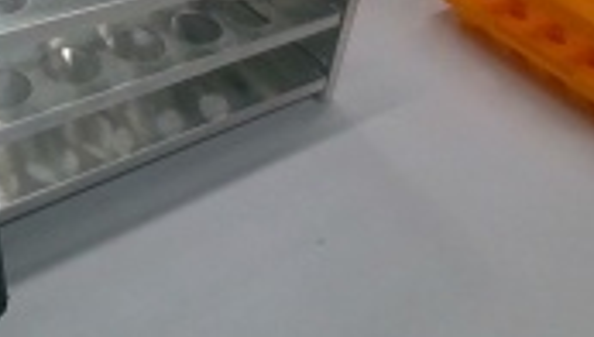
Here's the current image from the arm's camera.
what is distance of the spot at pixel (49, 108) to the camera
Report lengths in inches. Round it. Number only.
8
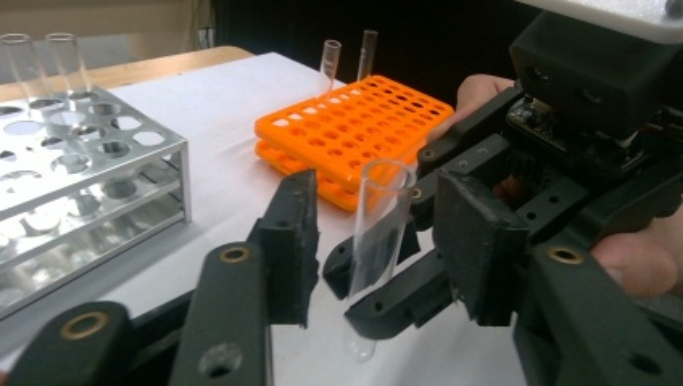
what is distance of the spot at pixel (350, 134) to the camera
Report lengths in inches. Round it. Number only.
13
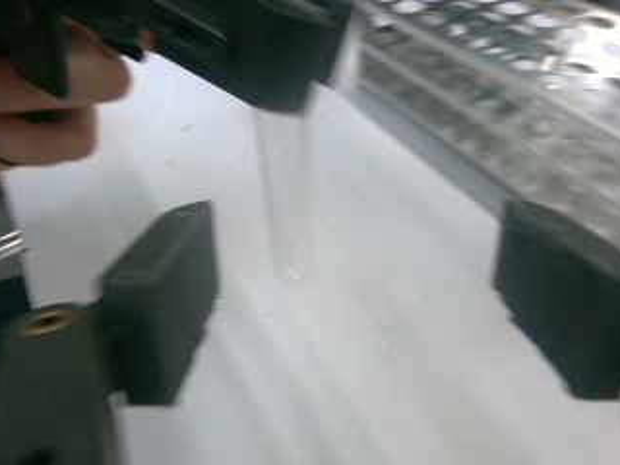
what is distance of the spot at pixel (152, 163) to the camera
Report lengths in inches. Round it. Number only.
12
